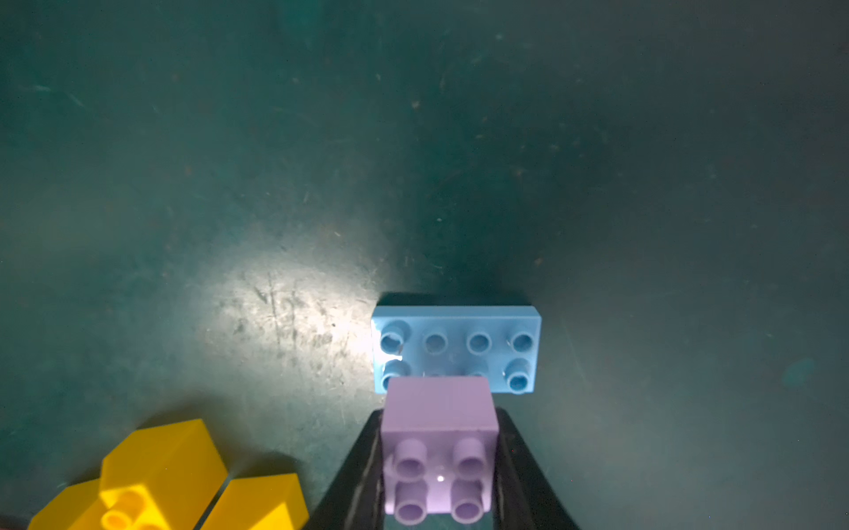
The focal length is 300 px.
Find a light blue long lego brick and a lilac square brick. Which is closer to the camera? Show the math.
Light blue long lego brick: pixel (429, 341), depth ≈ 10.8 cm
Lilac square brick: pixel (440, 422), depth ≈ 7.8 cm
Compare the depths: 7.8 < 10.8
Closer: lilac square brick
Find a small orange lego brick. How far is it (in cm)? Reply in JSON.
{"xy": [261, 503], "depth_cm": 12.8}
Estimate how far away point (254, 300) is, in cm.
11.6
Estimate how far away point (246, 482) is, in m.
0.138
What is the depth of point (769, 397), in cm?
13.4
